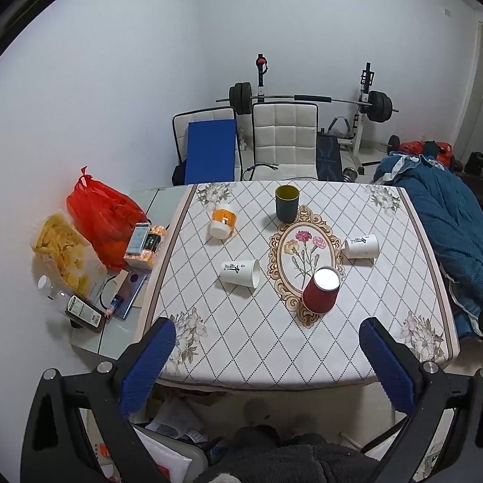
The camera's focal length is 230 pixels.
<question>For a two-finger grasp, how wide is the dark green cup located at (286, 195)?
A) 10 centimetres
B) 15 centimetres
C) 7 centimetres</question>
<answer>C</answer>
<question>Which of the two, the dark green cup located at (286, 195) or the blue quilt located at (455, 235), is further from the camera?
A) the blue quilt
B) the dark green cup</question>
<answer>A</answer>
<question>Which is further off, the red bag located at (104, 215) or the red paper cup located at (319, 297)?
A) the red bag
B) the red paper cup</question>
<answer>A</answer>
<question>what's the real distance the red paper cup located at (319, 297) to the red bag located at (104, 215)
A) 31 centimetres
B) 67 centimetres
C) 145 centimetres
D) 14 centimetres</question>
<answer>B</answer>
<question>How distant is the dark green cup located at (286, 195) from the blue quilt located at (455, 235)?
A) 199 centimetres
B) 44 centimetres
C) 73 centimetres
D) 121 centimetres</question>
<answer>D</answer>
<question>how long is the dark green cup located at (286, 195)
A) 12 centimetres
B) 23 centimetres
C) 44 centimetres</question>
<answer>A</answer>
